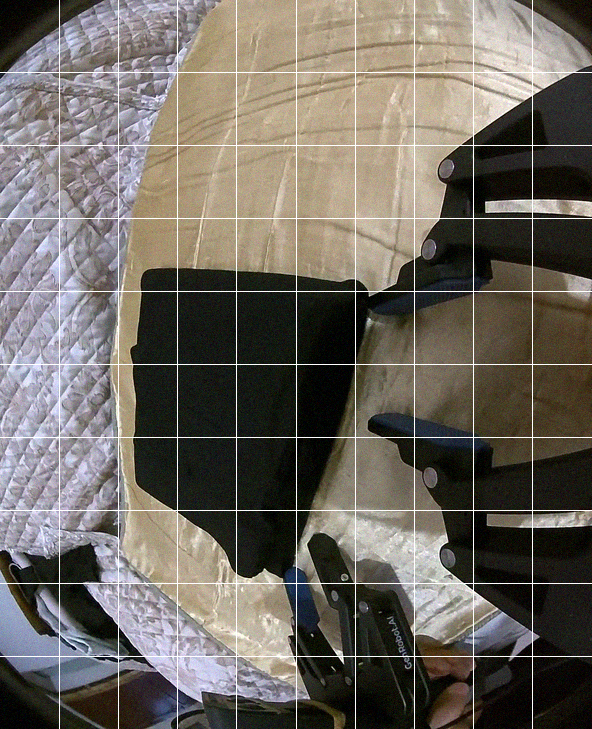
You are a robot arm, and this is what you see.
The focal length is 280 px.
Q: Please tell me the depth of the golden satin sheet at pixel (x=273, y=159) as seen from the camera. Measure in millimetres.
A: Roughly 140mm.
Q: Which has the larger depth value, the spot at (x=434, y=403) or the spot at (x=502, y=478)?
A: The spot at (x=434, y=403).
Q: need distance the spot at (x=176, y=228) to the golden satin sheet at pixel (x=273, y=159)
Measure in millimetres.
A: Roughly 112mm.
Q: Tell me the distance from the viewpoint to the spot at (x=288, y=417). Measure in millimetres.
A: Roughly 121mm.
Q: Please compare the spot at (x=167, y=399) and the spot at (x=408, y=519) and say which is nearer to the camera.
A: The spot at (x=408, y=519).
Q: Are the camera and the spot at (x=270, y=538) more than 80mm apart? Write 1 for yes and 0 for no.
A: 1
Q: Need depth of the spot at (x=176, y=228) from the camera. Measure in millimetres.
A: Roughly 203mm.
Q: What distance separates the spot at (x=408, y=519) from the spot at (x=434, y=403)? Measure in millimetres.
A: Roughly 64mm.
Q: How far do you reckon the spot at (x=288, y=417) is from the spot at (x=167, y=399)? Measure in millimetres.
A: Roughly 114mm.
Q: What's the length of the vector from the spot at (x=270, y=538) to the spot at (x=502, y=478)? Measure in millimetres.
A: Roughly 145mm.
